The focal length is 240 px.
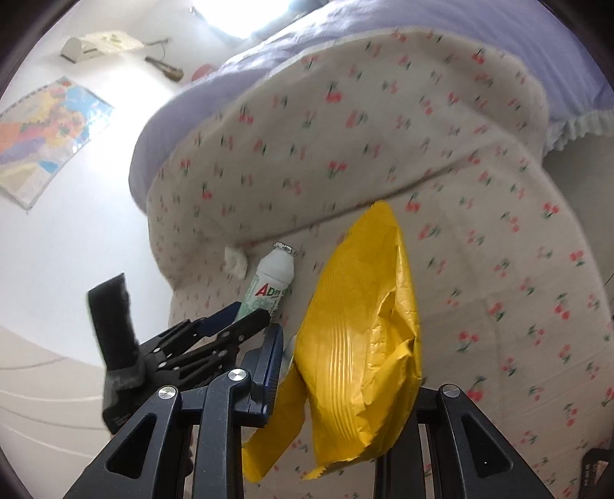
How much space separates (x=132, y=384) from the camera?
0.12 metres

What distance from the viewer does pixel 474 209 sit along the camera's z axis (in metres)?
0.15

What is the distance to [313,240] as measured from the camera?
0.797 ft

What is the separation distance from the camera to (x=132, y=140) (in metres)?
0.96

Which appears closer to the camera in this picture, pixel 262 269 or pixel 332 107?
pixel 332 107

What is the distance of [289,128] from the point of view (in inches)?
6.70

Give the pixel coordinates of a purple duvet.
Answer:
(390, 14)

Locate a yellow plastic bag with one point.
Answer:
(356, 345)

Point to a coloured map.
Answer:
[42,134]

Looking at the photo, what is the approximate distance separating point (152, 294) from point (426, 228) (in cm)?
96.4

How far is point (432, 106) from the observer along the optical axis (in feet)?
0.51

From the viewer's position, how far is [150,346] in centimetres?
19.0

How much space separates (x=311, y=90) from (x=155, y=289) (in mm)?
947

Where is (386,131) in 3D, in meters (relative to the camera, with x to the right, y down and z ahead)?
(0.064, -0.114, 0.164)

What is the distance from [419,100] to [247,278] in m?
0.28

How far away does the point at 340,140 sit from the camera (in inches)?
6.81

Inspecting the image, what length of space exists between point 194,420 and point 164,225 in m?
0.27

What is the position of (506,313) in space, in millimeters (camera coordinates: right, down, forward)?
(135, 30, 118)

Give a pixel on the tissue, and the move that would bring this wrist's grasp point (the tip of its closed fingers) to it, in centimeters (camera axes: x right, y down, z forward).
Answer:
(236, 259), offset (-9.2, -5.0, 15.6)

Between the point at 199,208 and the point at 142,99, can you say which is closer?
the point at 199,208

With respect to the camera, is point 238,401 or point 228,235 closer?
point 238,401
